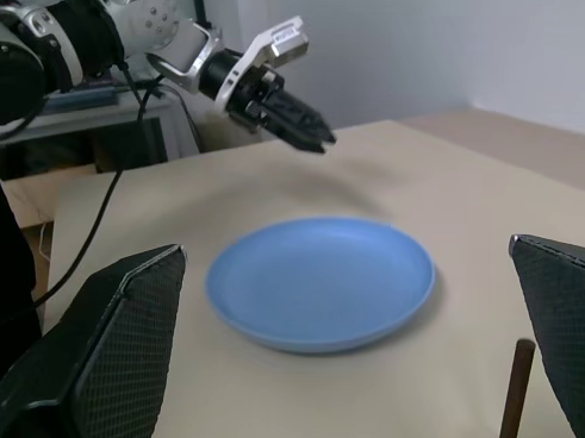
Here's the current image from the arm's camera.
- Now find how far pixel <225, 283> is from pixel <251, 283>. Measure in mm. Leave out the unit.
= 23
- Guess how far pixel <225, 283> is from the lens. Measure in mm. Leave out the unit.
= 404
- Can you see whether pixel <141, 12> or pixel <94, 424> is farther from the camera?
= pixel <141, 12>
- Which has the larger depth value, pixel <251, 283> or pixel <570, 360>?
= pixel <251, 283>
